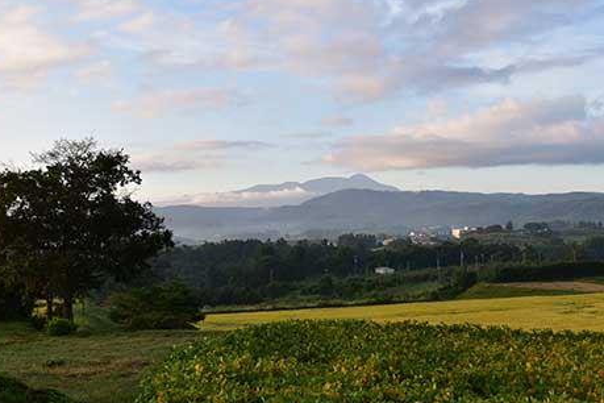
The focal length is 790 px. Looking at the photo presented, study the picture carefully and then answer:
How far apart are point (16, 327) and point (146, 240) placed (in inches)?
190

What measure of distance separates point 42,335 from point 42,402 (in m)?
13.2

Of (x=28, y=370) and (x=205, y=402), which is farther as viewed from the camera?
(x=28, y=370)

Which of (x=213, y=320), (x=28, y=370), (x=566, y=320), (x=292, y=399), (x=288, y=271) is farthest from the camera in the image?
(x=288, y=271)

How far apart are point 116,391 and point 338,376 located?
4.15 meters

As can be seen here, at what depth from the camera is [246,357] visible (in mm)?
10398

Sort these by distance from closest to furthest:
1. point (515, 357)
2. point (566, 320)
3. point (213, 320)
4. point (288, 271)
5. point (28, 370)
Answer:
point (515, 357), point (28, 370), point (566, 320), point (213, 320), point (288, 271)

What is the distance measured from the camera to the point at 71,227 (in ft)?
83.5

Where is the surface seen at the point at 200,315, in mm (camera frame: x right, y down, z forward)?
(-3616, 4076, 28317)

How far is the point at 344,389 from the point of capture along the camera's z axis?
8129 mm

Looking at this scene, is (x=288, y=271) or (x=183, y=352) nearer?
(x=183, y=352)

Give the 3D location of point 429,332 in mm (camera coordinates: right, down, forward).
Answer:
(2220, 2279, 13634)

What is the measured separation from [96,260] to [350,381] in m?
18.4

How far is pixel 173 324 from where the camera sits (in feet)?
83.5

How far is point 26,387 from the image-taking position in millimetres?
9905

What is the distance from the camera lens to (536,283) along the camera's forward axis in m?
46.7

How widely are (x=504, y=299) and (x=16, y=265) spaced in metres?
20.6

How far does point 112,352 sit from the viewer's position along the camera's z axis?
1651cm

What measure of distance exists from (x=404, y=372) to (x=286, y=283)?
211 feet

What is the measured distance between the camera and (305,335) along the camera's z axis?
44.1 feet

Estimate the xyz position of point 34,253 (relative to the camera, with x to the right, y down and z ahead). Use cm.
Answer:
(-828, 163, 2488)

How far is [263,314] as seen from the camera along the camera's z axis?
36361 millimetres
